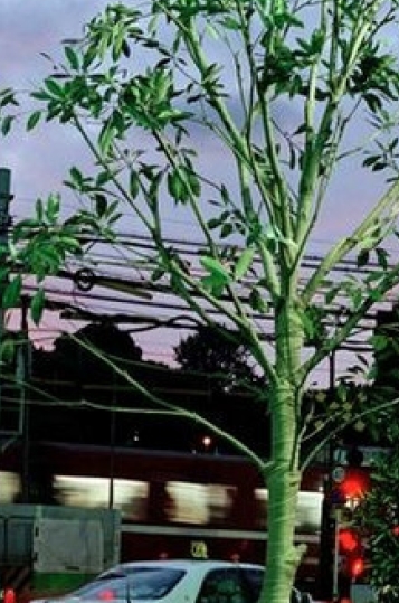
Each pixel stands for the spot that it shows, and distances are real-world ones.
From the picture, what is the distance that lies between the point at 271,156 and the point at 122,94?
2.52 ft

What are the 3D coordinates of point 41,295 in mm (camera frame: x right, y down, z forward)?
(-637, -23, 5640)

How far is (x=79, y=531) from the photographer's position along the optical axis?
2821 centimetres

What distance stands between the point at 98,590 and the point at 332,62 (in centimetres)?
1047

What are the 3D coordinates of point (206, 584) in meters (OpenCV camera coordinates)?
(0.09, 3.39, 16.57)

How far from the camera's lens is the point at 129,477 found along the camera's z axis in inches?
1241

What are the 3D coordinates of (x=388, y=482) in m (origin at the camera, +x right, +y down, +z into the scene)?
(1.25, 1.20, 9.25)

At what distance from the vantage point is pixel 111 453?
3200 cm

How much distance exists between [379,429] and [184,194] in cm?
295

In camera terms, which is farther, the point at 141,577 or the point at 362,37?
the point at 141,577

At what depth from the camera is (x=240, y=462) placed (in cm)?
3397

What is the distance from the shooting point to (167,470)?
3227 cm

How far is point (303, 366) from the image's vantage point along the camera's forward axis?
6665 mm

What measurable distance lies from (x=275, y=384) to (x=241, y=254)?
84cm

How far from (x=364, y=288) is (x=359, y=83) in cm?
107

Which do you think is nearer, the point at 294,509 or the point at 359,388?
the point at 294,509

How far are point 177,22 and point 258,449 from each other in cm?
5267

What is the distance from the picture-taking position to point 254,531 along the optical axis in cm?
3330

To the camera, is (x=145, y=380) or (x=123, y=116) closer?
(x=123, y=116)

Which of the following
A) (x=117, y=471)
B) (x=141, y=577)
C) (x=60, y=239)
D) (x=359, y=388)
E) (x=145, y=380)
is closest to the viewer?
(x=60, y=239)

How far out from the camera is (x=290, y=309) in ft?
21.2

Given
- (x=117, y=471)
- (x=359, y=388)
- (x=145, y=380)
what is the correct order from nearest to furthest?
1. (x=359, y=388)
2. (x=117, y=471)
3. (x=145, y=380)

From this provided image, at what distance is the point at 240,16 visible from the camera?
6.87 meters
